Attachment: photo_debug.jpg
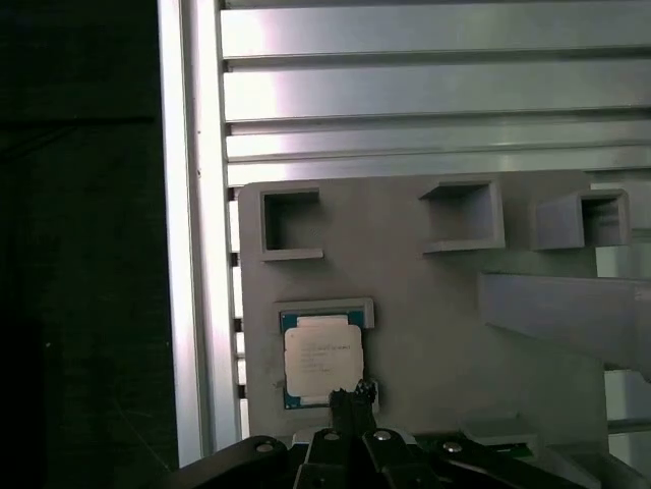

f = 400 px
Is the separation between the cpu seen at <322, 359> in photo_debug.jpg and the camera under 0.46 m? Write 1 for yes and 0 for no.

1

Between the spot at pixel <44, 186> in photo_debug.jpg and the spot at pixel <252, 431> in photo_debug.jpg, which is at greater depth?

The spot at pixel <44, 186> in photo_debug.jpg.

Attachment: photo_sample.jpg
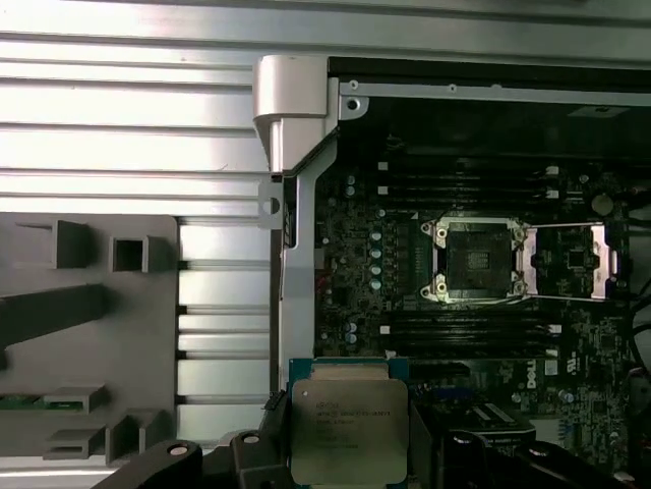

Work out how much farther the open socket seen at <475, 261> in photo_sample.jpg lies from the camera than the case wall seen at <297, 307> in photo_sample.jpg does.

I'd say 0.159 m.

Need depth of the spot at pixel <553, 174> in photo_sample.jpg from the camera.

0.342 m.

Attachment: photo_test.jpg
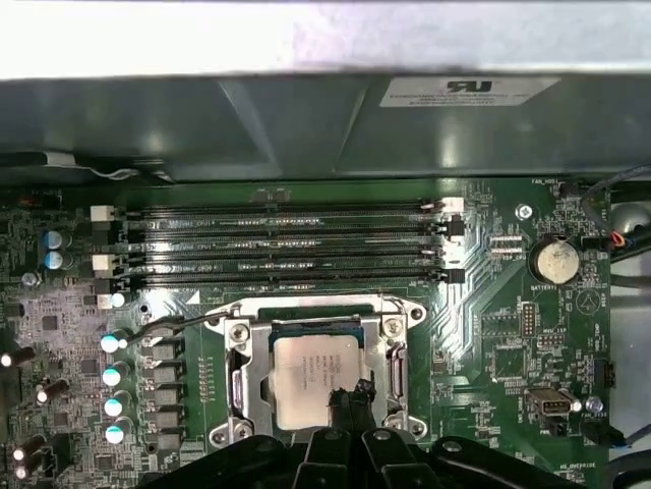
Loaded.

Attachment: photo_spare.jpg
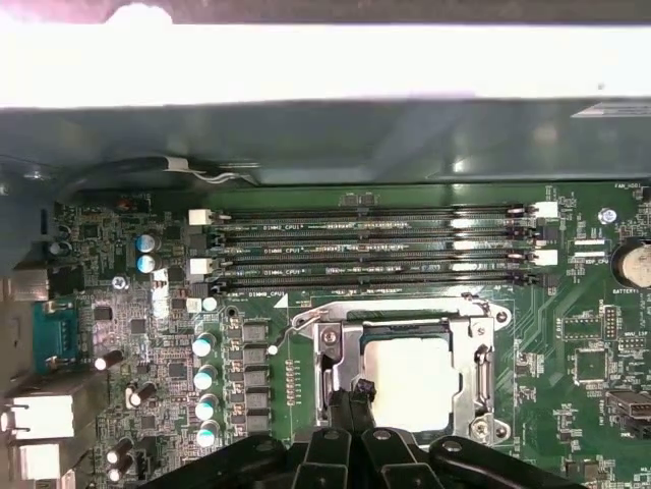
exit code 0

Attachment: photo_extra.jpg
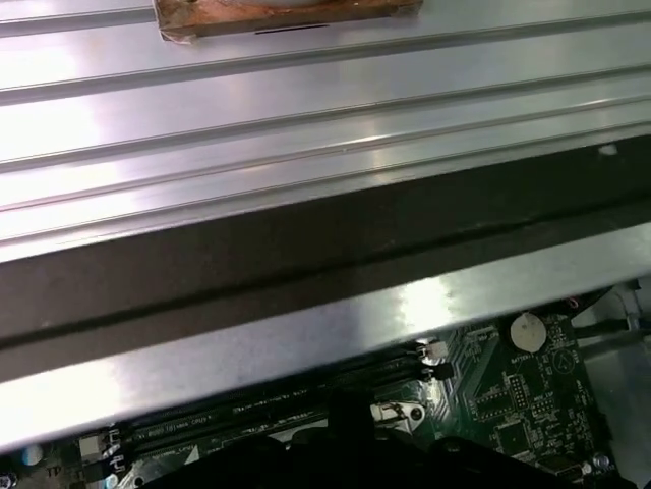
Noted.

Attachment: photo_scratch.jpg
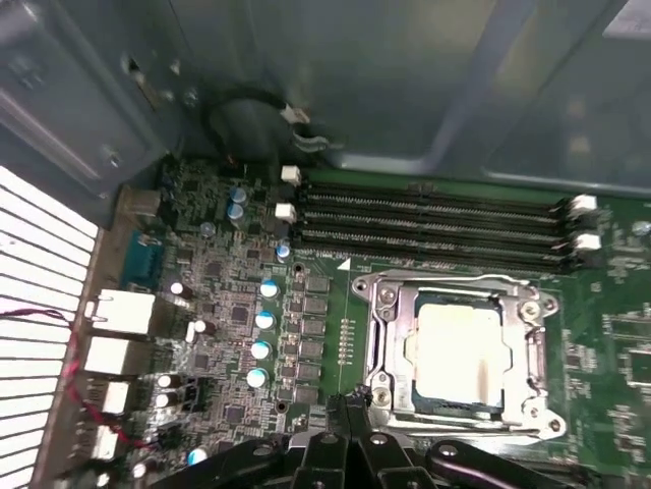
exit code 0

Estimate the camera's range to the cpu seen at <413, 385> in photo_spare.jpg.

It's about 0.183 m away.

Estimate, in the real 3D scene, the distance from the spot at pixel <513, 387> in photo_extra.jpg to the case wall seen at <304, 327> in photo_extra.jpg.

That's roughly 0.196 m.

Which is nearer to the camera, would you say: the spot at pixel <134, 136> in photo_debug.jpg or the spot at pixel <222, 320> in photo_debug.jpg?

The spot at pixel <222, 320> in photo_debug.jpg, by the look of it.

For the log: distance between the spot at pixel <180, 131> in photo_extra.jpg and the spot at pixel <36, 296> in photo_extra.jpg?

0.198 m or so.

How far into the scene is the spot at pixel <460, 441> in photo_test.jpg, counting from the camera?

The camera is 0.108 m from the spot at pixel <460, 441> in photo_test.jpg.

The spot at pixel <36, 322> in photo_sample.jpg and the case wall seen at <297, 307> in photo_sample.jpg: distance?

Approximately 0.185 m.

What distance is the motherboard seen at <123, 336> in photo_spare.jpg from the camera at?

Close to 0.185 m.

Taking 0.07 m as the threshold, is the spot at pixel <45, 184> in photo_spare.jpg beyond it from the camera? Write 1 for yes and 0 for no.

1

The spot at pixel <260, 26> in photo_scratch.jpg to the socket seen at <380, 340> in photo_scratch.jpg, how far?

Roughly 0.140 m.

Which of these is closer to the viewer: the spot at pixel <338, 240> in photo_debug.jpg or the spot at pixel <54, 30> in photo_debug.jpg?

The spot at pixel <338, 240> in photo_debug.jpg, it seems.

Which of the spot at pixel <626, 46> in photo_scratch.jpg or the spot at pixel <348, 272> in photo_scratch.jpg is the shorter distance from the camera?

Looks like the spot at pixel <626, 46> in photo_scratch.jpg.

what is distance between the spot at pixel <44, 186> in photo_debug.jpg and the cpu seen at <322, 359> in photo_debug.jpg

That's roughly 1.137 m.

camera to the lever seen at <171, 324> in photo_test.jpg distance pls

Approximately 0.183 m.

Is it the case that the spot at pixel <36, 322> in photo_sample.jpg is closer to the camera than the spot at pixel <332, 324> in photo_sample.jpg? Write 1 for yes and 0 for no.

1

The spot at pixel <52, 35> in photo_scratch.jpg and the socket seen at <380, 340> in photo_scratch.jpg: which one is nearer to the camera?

That would be the spot at pixel <52, 35> in photo_scratch.jpg.

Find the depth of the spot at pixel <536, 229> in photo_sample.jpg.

I'd say 0.350 m.

